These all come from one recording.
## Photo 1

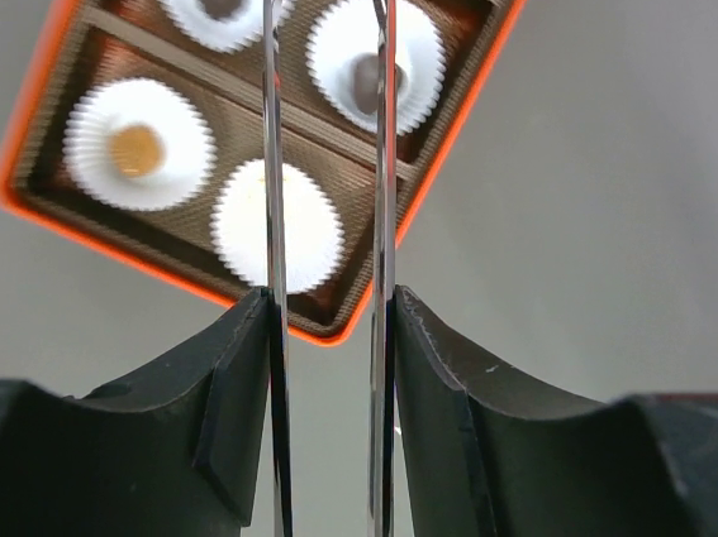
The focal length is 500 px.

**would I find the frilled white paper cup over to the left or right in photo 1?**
left

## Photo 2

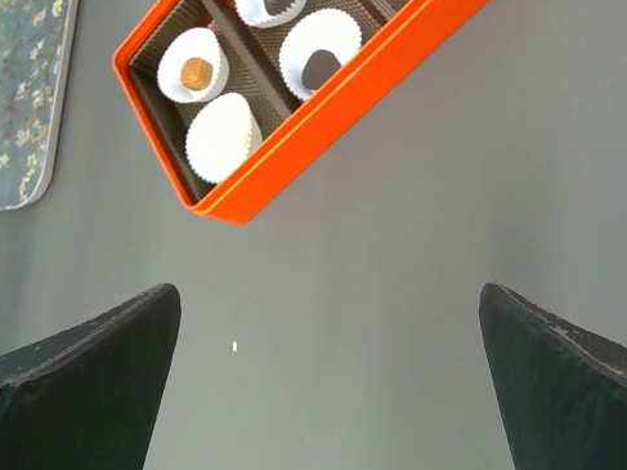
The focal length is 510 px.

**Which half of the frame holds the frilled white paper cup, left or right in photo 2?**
left

